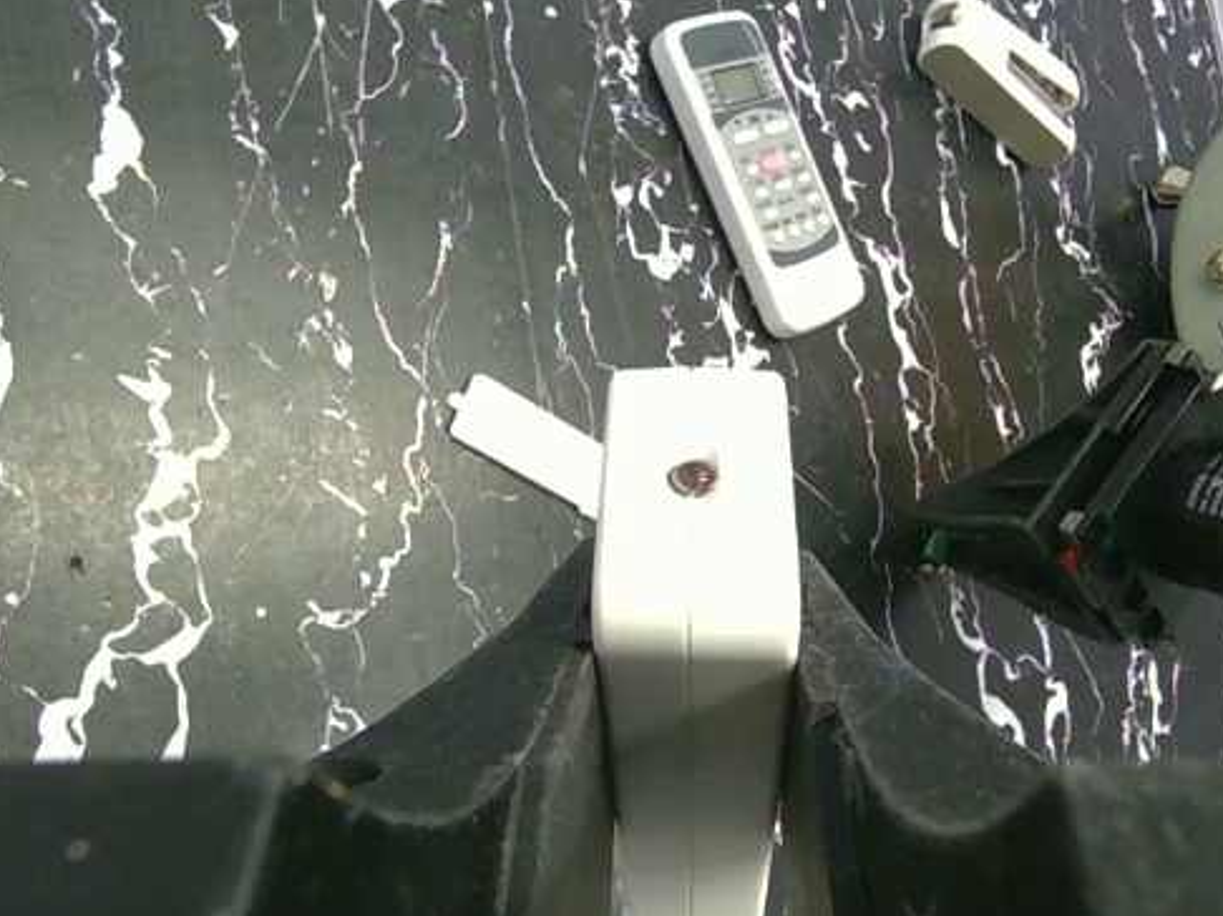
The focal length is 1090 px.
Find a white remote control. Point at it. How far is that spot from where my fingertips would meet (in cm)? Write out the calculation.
Where the fingertips would meet: at (697, 563), depth: about 14.9 cm
White remote control: at (715, 69), depth: about 43.7 cm
Ahead = object depth - fingertip depth = 43.7 - 14.9 = 28.8 cm
Right of the fingertips: about 0.3 cm
Down from the fingertips: about -16.4 cm
Total distance = sqrt(ahead^2 + right^2 + down^2) = sqrt(28.8^2 + 0.3^2 + (-16.4)^2) = 33.1 cm
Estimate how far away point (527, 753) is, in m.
0.081
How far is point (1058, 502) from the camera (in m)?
0.403
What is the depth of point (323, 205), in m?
0.342
